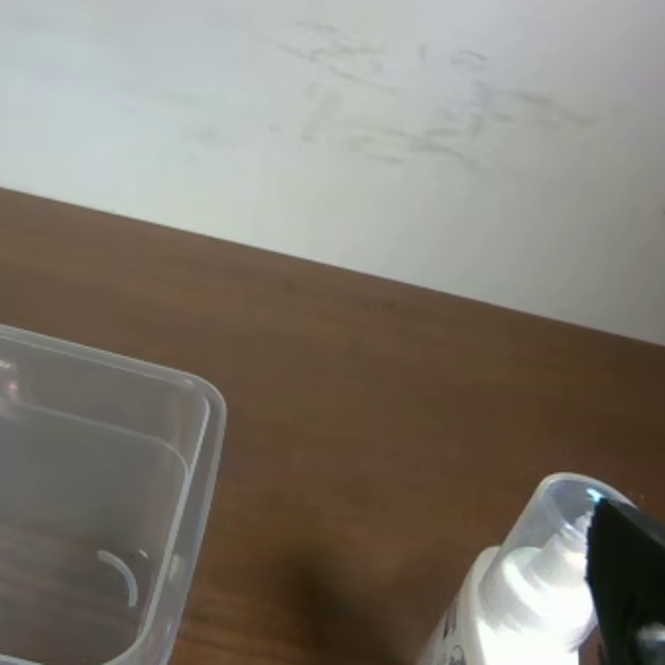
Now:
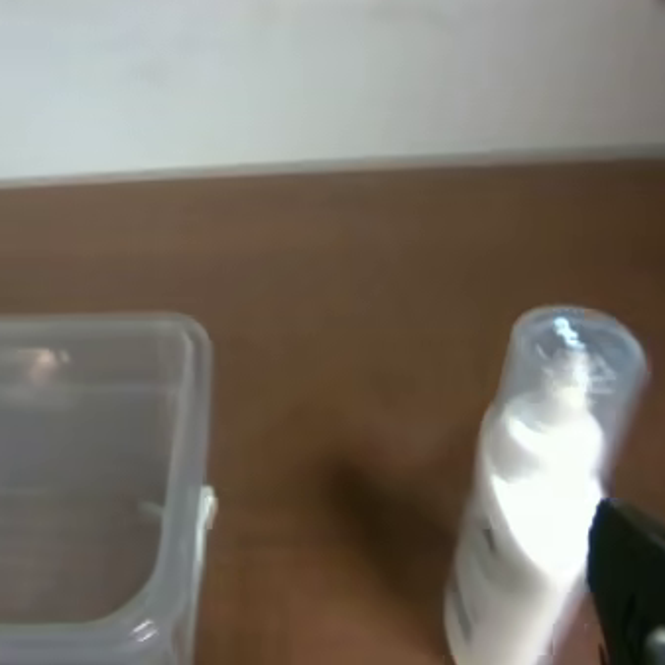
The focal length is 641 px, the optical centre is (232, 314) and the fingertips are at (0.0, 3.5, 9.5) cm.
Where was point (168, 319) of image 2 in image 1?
[189, 379]
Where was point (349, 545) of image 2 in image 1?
[299, 648]
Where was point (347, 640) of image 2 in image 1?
out of view
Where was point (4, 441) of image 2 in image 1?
out of view
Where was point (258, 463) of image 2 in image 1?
[225, 540]
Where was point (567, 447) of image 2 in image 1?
[561, 610]
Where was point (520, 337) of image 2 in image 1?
[544, 495]
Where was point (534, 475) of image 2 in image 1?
[524, 630]
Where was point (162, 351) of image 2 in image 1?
[175, 408]
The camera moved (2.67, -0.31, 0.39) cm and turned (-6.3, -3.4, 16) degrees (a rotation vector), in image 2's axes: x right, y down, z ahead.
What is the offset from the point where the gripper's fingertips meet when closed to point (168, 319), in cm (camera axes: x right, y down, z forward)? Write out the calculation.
Match in image 1: (189, 379)
Lens distortion: small
Without the rotation = (189, 379) rotated by (6.3, 3.4, -16) degrees = (236, 313)
Disparity in x = 236 − 168 = 68 px
Pixels from centre = 236 − 232 = 4 px
Depth = (focal length × move right − pixels from centre × move ahead) ÷ disparity = (641 × 2.67 − 4 × 0.39) ÷ 68 = (1711.47 − 1.56) ÷ 68 = 1709.91 ÷ 68 = 25.1 cm
Right of the camera = (x − centre x) × depth ÷ focal length = (168 − 232) × 25.1 ÷ 641 = -2.5 cm
Down from the camera = (y − centre y) × depth ÷ focal length = (319 − 314) × 25.1 ÷ 641 = 0.2 cm
From the fingertips = (right, down, depth) − fingertips = (-2.5, 0.2, 25.1) − (0.0, 3.5, 9.5) = (-2.5, -3.3, 15.6) cm
Would closing now pinch that exact spot? no
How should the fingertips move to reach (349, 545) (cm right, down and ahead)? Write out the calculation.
Match in image 1: (299, 648)
Lens distortion: small
Without the rotation = (299, 648) rotated by (6.3, 3.4, -16) degrees = (410, 532)
Disparity in x = 410 − 349 = 61 px
Pixels from centre = 410 − 232 = 178 px
Depth = (focal length × move right − pixels from centre × move ahead) ÷ disparity = (641 × 2.67 − 178 × 0.39) ÷ 61 = (1711.47 − 69.42) ÷ 61 = 1642.05 ÷ 61 = 26.9 cm
Right of the camera = (x − centre x) × depth ÷ focal length = (349 − 232) × 26.9 ÷ 641 = 4.9 cm
Down from the camera = (y − centre y) × depth ÷ focal length = (545 − 314) × 26.9 ÷ 641 = 9.7 cm
From the fingertips = (right, down, depth) − fingertips = (4.9, 9.7, 26.9) − (0.0, 3.5, 9.5) = (4.9, 6.2, 17.4) cm
Would closing now pinch that exact spot? no
